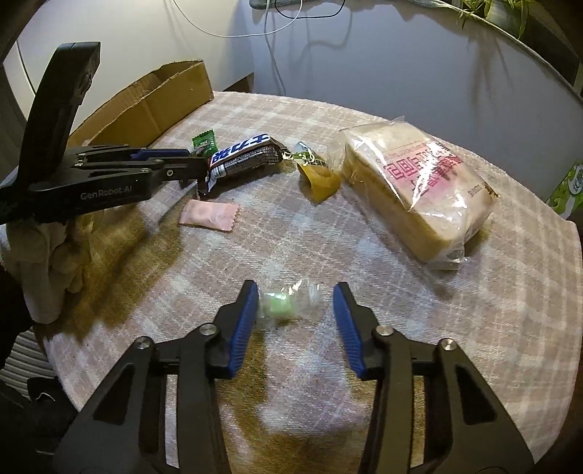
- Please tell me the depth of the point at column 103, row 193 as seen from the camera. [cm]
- 8.7 centimeters
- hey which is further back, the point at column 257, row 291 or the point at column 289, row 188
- the point at column 289, row 188
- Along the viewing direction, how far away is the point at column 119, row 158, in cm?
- 14.7 centimeters
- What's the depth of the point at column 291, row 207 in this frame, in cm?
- 16.1 centimeters
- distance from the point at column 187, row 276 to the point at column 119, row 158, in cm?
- 12.6 centimeters
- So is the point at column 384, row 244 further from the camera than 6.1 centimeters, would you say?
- yes
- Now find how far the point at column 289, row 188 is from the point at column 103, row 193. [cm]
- 13.0 centimeters
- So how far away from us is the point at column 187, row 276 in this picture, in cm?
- 13.8 centimeters
